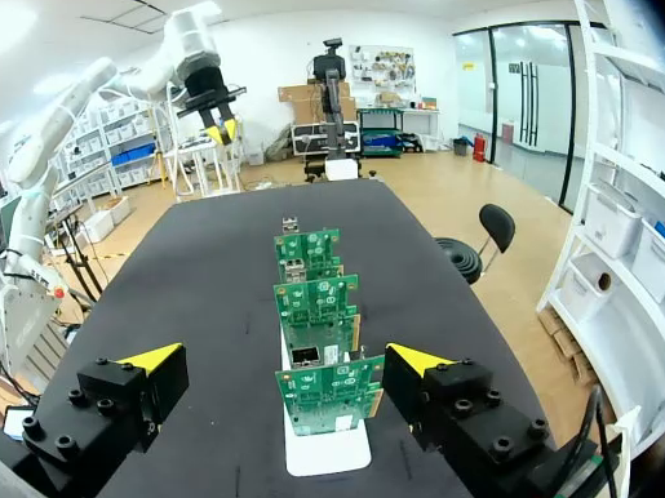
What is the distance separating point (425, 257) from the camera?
481mm

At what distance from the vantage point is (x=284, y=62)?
10.930 ft

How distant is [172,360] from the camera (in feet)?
0.26

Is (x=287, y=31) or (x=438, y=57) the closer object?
(x=287, y=31)

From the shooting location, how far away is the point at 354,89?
3.69 meters

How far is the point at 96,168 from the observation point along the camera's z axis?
2.44 meters

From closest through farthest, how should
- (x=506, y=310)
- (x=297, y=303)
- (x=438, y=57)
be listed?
1. (x=297, y=303)
2. (x=506, y=310)
3. (x=438, y=57)

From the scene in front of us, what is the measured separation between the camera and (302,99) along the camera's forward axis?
10.962 feet

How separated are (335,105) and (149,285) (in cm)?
223.8

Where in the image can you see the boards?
(322, 359)

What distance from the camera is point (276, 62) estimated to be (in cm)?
331.3

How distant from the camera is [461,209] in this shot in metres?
2.32

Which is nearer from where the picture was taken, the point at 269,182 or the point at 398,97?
the point at 269,182

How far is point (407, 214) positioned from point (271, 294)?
1.236 feet

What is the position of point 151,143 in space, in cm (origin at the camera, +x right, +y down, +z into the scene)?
(-289.7, -177.4, 351.2)

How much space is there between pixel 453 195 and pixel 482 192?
1.428 ft

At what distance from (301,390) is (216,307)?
0.28 meters

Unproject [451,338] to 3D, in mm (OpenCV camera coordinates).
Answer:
(161, 116, 324)
